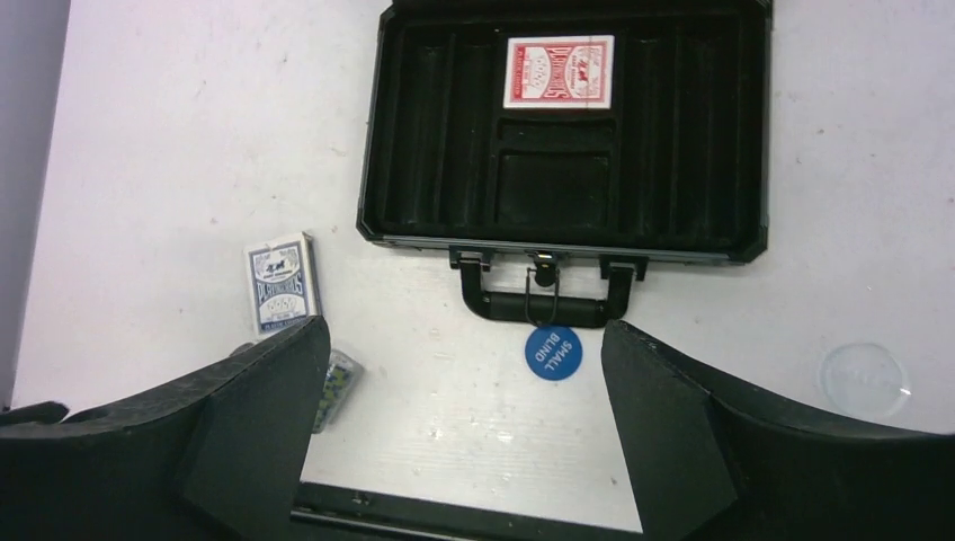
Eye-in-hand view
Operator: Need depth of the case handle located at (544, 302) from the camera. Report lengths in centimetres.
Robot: Depth: 40.5 cm.
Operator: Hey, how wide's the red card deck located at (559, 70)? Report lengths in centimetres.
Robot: I'd say 6.2 cm.
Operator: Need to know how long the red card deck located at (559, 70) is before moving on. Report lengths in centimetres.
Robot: About 8.9 cm, I think.
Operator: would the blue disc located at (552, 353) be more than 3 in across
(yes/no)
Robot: no
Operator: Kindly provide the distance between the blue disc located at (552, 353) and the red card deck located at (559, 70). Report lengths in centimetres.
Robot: It's about 24.0 cm.
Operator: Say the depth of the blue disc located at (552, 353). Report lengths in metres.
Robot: The depth is 0.419 m.
